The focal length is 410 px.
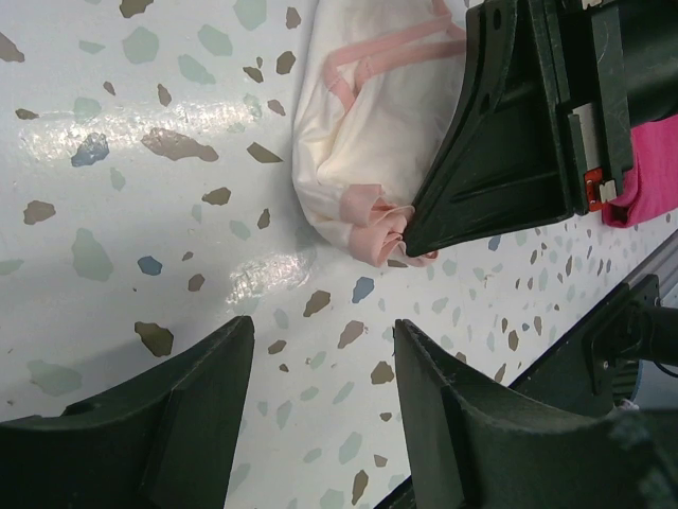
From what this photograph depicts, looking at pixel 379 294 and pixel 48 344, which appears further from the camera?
pixel 379 294

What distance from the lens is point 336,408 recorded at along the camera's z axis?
23.6cm

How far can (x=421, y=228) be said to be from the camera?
0.21 m

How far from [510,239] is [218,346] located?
280 millimetres

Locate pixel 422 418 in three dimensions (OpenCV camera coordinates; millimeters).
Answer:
(18, 39, 100)

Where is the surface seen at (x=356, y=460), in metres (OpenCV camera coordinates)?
(0.006, 0.122, 0.248)

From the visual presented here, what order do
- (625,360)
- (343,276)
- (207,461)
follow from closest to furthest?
(207,461), (343,276), (625,360)

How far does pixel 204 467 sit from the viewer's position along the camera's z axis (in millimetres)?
96

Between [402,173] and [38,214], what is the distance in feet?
0.54

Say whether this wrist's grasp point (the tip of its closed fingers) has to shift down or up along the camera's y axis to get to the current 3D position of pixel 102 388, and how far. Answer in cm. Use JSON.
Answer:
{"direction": "down", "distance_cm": 2.8}

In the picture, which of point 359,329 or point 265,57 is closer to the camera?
point 265,57

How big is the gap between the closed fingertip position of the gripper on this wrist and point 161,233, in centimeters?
8.1

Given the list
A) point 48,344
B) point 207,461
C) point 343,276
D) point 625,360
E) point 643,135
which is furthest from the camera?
point 625,360

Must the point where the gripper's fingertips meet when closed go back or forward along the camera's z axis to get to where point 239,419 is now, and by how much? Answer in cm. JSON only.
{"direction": "back", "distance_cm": 1.9}

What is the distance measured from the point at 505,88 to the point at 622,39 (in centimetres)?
4.7

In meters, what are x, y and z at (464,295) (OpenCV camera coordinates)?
(0.087, 0.027, 0.302)

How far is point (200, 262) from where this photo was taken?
184 millimetres

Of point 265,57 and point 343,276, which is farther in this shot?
point 343,276

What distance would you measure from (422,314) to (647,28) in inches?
7.25

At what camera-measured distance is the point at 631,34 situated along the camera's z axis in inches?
6.49

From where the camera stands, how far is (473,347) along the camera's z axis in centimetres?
31.1

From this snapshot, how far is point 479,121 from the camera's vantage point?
0.594 feet

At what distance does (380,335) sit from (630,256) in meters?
0.41

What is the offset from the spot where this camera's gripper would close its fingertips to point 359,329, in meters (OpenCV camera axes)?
(0.016, 0.017, 0.094)

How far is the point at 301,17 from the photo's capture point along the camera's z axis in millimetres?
206

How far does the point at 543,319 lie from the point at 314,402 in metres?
0.25

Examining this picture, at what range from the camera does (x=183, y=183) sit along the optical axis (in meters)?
0.18
